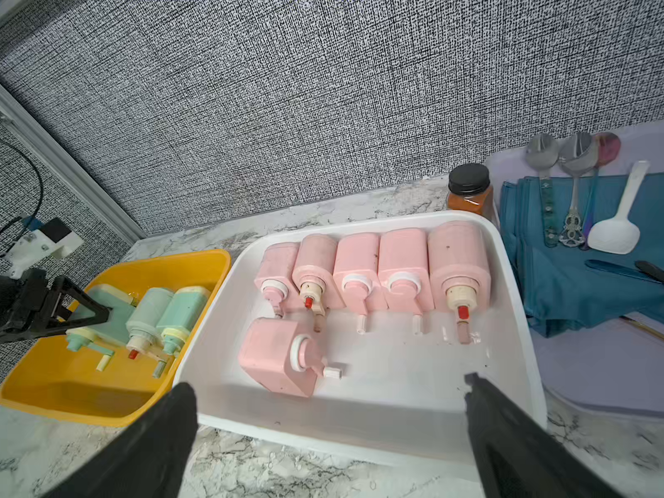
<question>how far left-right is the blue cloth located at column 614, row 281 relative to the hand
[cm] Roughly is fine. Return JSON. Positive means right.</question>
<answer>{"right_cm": 29}</answer>
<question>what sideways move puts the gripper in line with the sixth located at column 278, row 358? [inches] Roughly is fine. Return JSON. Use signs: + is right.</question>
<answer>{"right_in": -2}</answer>
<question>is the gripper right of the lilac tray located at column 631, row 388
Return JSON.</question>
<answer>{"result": false}</answer>
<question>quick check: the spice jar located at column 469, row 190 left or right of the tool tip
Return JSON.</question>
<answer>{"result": "right"}</answer>
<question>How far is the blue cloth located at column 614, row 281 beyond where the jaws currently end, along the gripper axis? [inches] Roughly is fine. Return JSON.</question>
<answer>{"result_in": 7}</answer>
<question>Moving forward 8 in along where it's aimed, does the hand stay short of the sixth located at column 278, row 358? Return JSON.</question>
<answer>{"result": false}</answer>
